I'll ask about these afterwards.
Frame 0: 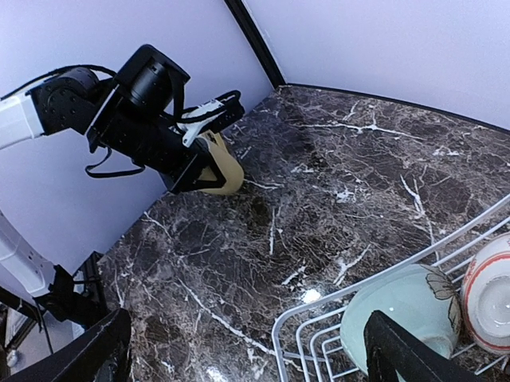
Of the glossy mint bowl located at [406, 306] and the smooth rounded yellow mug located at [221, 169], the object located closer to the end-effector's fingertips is the glossy mint bowl.
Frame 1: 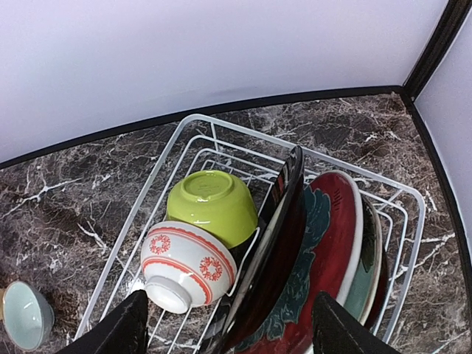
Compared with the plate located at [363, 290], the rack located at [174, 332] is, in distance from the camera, farther.
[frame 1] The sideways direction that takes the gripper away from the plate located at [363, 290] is left.
